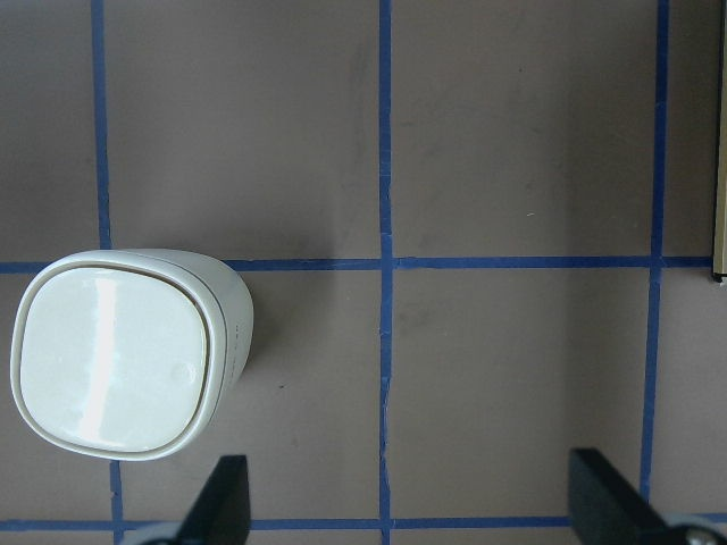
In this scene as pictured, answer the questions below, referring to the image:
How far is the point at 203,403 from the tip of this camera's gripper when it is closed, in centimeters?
20.9

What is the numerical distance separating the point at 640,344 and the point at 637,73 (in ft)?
0.772

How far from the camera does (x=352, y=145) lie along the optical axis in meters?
0.448

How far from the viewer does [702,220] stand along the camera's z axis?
0.456 metres

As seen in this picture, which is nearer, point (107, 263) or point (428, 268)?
point (107, 263)

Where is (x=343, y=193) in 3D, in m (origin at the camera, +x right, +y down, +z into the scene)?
(-0.023, -0.065, 0.452)

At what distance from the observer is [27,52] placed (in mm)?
436

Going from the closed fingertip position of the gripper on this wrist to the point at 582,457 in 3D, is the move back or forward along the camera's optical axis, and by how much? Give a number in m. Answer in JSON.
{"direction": "back", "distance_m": 0.021}

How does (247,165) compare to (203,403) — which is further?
(247,165)

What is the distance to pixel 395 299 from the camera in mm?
461

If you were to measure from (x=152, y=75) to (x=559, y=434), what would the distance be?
0.473 meters

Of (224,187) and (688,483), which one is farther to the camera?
(688,483)

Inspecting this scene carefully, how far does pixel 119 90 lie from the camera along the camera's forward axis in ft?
1.446

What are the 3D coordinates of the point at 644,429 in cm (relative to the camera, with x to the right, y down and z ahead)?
(24.8, 14.6, 47.4)

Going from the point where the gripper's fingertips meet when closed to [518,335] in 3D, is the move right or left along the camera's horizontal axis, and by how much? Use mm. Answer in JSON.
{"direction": "right", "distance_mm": 120}

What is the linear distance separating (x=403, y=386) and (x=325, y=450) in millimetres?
92

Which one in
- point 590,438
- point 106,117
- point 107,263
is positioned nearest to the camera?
point 107,263

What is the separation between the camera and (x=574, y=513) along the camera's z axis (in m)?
0.143

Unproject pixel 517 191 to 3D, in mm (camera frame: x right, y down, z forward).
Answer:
(127, -67, 453)

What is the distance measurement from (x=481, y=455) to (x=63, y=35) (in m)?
0.512

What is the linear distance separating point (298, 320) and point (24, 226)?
0.250m

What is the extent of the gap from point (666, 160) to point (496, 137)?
0.486ft

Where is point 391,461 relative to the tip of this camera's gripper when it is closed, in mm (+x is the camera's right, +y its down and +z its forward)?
(8, 114, 315)

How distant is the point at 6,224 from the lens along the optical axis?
451mm

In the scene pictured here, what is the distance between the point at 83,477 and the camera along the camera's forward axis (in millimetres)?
474

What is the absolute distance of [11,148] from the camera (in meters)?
0.444

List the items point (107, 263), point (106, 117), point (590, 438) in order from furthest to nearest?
point (590, 438) → point (106, 117) → point (107, 263)
